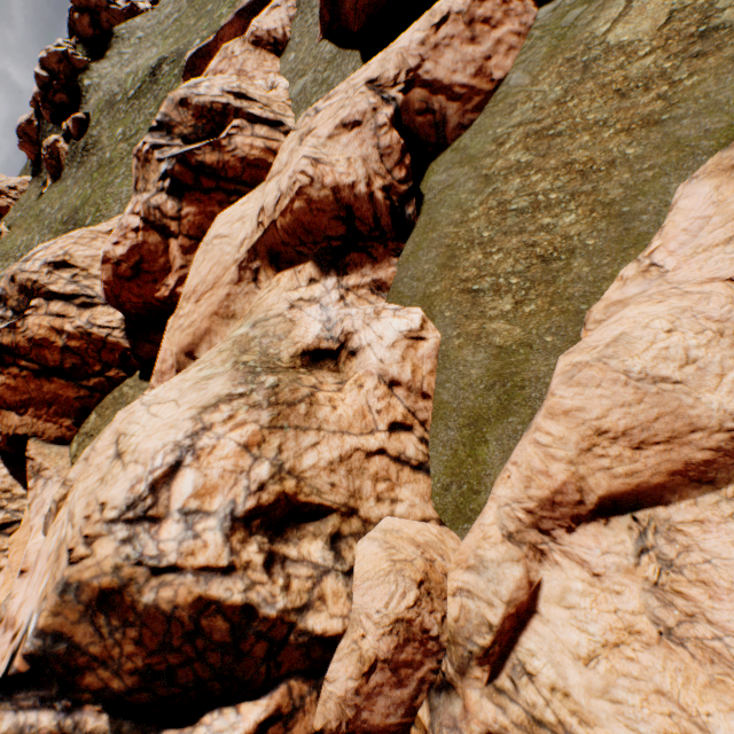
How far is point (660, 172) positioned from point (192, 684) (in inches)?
645

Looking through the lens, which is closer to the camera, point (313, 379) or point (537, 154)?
point (313, 379)

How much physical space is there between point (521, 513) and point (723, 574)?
2911 mm

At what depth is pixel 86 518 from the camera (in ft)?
26.2

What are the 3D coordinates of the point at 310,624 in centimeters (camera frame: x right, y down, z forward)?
(-113, 512, 730)

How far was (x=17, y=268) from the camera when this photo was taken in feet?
84.2

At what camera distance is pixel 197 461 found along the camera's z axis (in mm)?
8383

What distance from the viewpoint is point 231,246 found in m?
17.5

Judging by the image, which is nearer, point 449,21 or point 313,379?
point 313,379

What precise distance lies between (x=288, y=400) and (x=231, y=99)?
22362mm

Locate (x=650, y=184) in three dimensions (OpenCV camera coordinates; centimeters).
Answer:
(760, -490, 983)

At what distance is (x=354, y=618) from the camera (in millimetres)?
7484

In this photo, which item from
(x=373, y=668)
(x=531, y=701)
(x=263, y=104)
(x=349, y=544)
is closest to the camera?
(x=531, y=701)

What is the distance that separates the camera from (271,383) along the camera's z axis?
9.91 metres

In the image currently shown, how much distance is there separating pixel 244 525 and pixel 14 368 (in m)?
26.7

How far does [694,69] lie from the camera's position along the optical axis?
33.7 ft

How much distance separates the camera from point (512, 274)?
11102 mm

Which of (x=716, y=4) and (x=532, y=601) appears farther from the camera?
(x=716, y=4)

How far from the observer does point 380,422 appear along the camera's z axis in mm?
10555

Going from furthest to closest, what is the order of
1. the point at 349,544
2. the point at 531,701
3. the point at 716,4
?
the point at 716,4, the point at 349,544, the point at 531,701

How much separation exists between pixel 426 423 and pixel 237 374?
554cm

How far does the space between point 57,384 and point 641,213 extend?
103 ft

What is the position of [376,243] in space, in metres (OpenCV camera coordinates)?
(0.37, -4.62, 13.76)
